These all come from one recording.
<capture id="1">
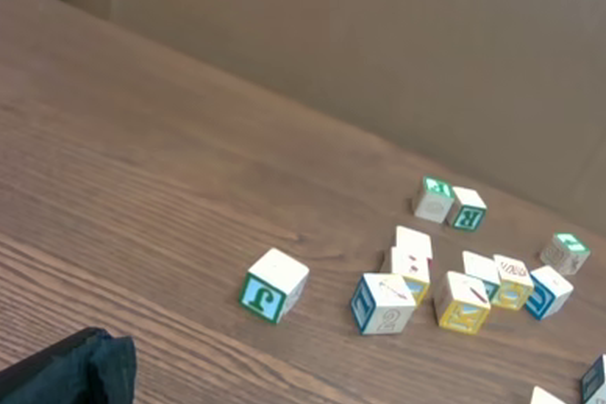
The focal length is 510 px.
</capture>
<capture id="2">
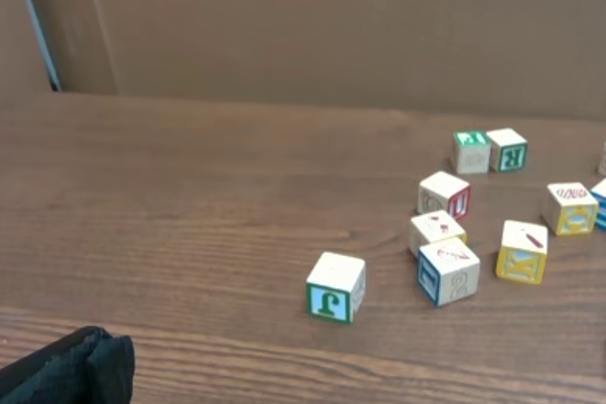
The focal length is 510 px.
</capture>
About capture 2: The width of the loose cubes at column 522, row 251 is 31mm.
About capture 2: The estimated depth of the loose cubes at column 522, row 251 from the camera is 343mm.
